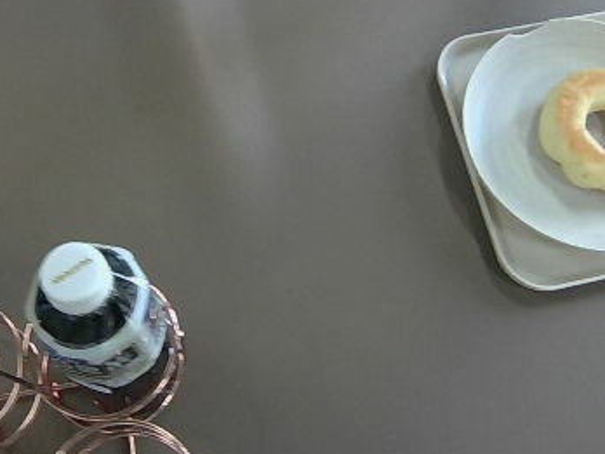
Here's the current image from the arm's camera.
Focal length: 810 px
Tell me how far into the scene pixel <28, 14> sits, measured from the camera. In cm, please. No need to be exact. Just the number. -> 65
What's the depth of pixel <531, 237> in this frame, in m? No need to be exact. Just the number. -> 0.63
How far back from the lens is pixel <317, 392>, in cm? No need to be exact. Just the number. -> 57
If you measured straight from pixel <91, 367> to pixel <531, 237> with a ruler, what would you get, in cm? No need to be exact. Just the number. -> 36
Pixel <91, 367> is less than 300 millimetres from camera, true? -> Nope
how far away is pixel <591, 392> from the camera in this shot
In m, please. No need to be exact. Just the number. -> 0.59
